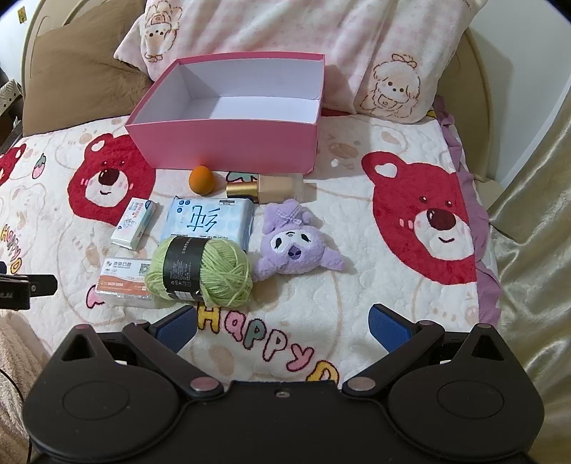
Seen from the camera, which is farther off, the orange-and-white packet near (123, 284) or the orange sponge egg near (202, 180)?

The orange sponge egg.

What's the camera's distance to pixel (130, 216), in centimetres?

35.9 cm.

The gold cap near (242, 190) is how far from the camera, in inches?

14.7 in.

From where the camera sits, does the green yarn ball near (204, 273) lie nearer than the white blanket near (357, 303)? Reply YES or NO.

YES.

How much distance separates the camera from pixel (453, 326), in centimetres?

28.5 cm.

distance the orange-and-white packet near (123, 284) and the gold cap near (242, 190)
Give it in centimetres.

20.9 cm.

